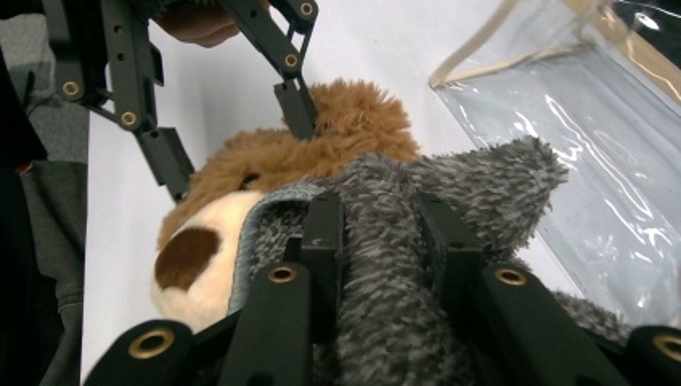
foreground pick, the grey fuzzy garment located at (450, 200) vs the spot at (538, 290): the spot at (538, 290)
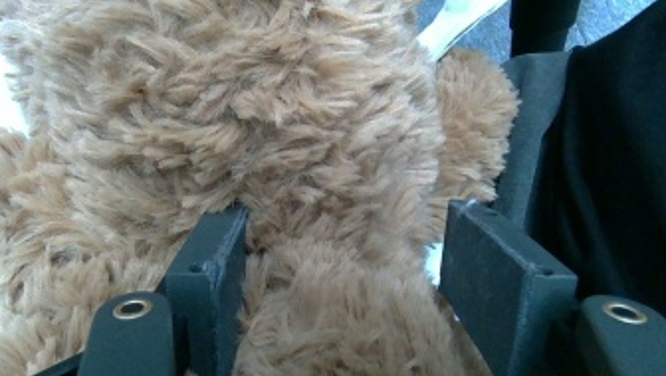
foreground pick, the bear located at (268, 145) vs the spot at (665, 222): the bear located at (268, 145)
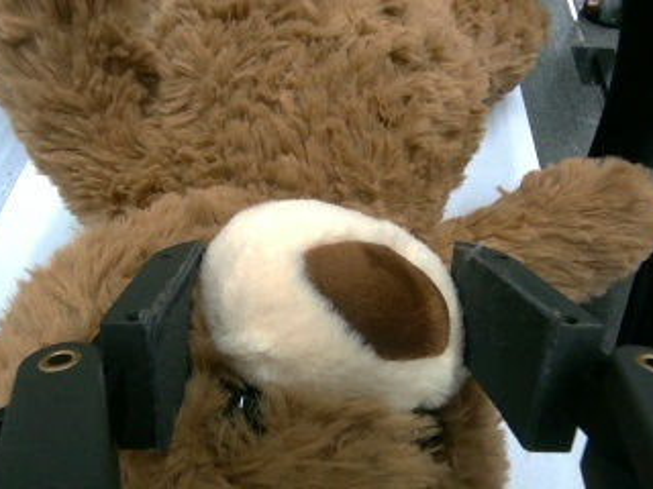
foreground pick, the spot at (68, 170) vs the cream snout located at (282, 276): the cream snout located at (282, 276)
